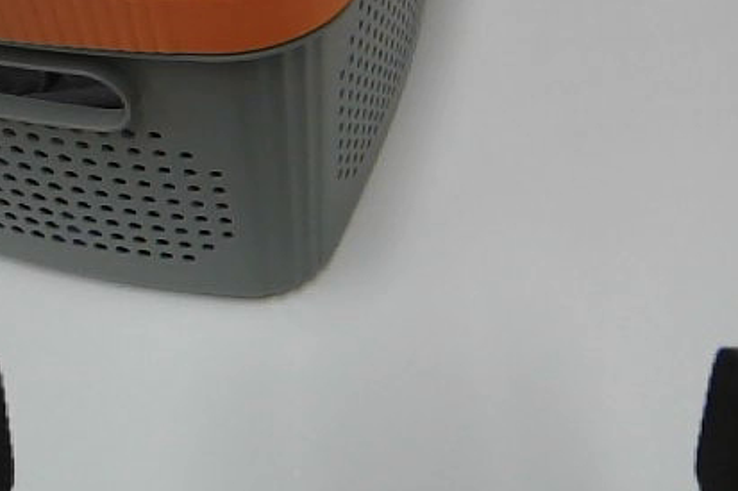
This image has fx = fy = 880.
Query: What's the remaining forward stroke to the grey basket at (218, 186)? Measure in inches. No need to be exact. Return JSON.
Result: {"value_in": 9}
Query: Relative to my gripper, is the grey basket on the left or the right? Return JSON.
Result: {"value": "left"}
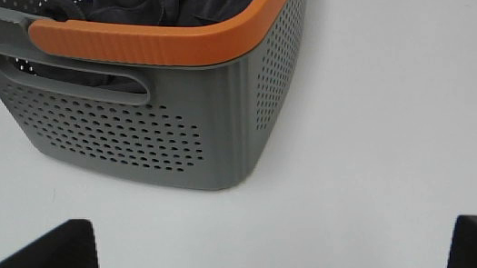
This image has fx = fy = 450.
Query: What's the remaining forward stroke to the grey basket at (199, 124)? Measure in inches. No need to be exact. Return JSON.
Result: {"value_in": 9}
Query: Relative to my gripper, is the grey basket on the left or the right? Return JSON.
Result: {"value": "left"}
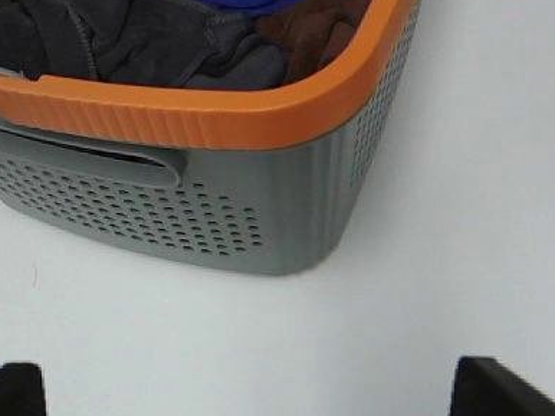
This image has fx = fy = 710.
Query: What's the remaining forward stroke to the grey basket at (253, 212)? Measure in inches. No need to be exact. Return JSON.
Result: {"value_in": 8}
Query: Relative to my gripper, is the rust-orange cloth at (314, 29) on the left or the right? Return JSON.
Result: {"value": "right"}
